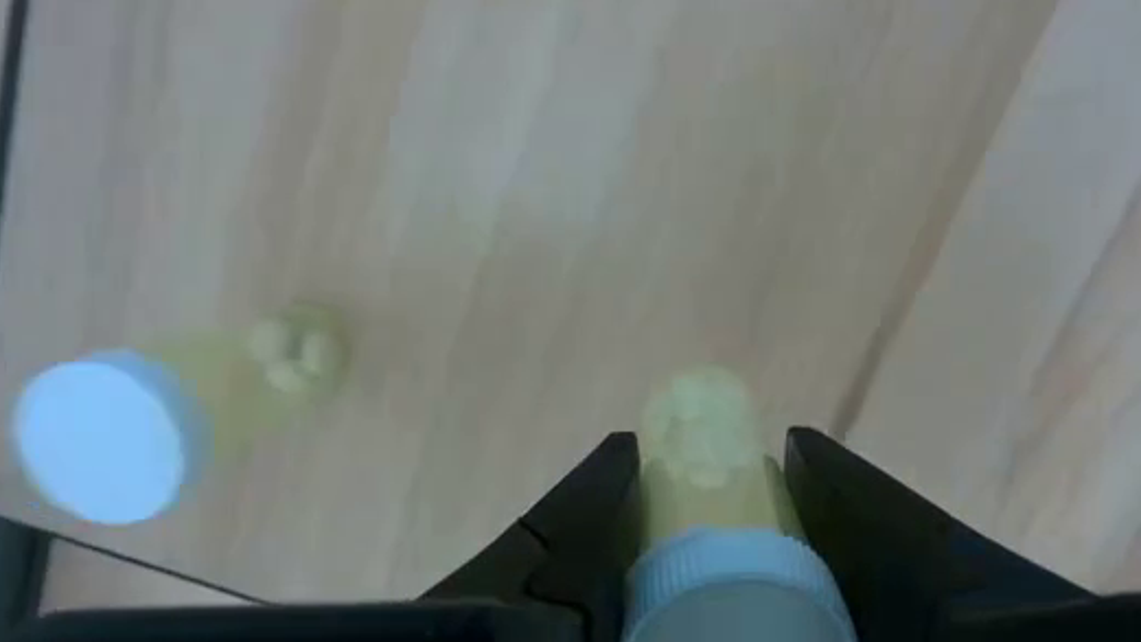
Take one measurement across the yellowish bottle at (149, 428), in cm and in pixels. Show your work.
Real span ≈ 6.3 cm
Edge pixels: (23, 460), (338, 382)
Span in pixels = sqrt((338 - 23)^2 + (460 - 382)^2) = 325 px
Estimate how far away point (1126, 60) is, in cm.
18.5
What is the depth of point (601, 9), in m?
0.145
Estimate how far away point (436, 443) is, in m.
0.168
